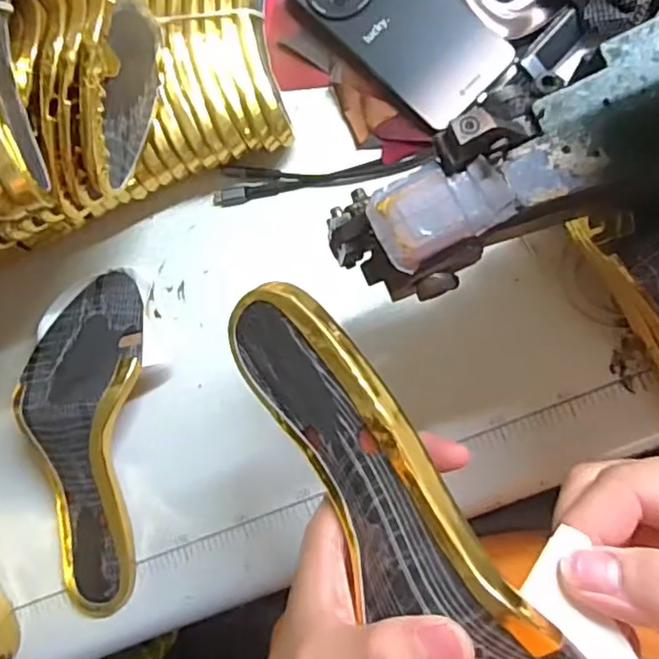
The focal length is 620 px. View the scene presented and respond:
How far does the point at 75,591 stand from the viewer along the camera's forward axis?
45.7cm

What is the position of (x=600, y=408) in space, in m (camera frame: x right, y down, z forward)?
(0.184, 0.053, 0.427)

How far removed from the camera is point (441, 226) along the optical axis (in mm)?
265

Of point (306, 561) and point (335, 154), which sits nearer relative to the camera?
point (306, 561)

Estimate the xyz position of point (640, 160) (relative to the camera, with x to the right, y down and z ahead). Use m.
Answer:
(0.134, -0.074, 0.271)

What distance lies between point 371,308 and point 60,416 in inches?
9.05

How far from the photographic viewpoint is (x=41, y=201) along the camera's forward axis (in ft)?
1.022

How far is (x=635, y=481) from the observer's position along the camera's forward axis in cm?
22.4

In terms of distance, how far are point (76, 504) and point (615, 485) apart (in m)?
0.371

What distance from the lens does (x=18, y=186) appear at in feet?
0.980

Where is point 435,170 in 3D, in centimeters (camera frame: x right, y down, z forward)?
(4.6, -6.9, 26.8)

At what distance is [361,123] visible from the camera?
45.4 cm

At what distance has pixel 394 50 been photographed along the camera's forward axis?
441 millimetres

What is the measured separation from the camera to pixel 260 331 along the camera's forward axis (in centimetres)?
28.1

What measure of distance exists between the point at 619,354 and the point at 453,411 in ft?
0.388

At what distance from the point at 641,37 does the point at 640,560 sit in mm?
207

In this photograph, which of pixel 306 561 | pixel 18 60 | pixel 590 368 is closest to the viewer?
pixel 306 561

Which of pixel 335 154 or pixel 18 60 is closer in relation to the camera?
pixel 18 60

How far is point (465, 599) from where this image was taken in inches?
8.13

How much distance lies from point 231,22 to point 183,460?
0.314 metres

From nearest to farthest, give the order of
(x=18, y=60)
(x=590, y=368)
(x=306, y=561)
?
(x=306, y=561) → (x=18, y=60) → (x=590, y=368)

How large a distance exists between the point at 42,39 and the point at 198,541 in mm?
348
